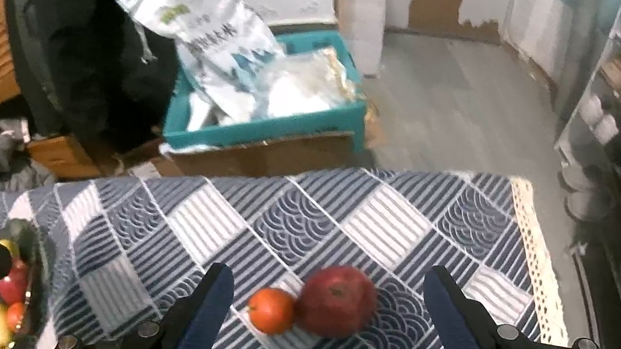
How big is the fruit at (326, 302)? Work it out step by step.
Actual size ≈ 7.0 cm
Edge pixels: (296, 302), (377, 302)
Size in the image = 377 − 296 = 81 px
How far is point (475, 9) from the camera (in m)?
1.271
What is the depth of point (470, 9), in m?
1.277
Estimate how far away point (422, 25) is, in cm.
138.9
